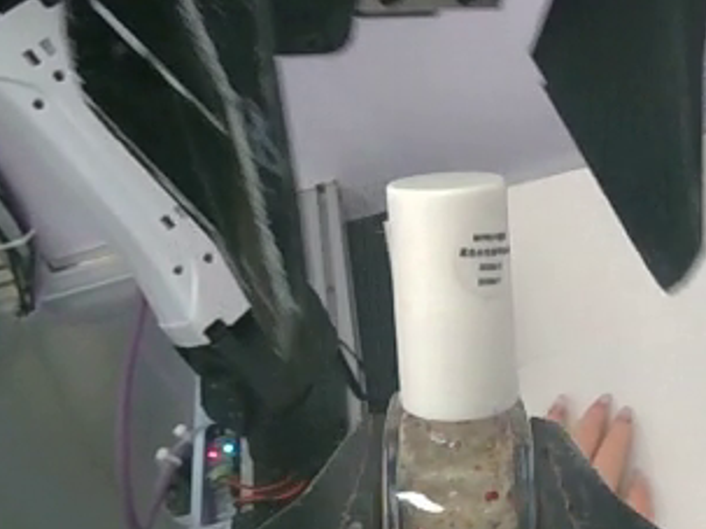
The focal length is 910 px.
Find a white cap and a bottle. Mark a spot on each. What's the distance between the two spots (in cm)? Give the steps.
White cap: at (450, 220), depth ≈ 11.0 cm
Bottle: at (460, 495), depth ≈ 11.9 cm
Difference across the image ≈ 3.5 cm
Depth difference = 11.9 − 11.0 = 0.9 cm
Total distance = √(difference across the image² + depth difference²) = √(3.5² + 0.9²) = 3.6 cm
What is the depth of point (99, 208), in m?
0.483
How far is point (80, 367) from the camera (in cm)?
75.1
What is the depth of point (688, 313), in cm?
66.3
